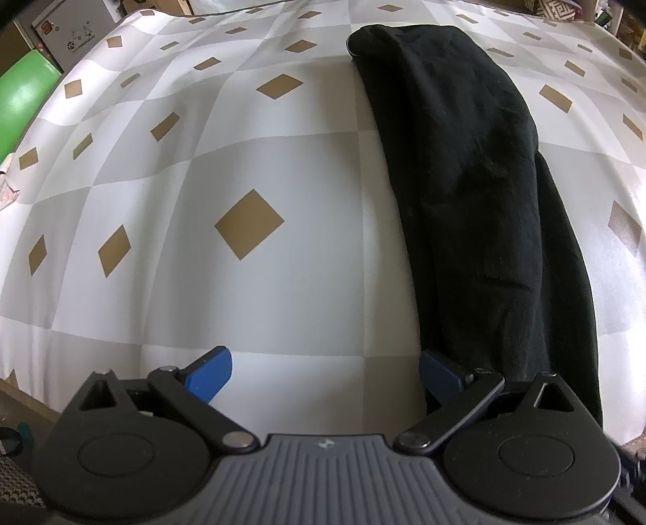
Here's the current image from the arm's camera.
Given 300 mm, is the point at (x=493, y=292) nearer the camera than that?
yes
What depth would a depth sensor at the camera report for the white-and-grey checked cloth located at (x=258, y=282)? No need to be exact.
198 mm
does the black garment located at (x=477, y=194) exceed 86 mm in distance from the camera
yes
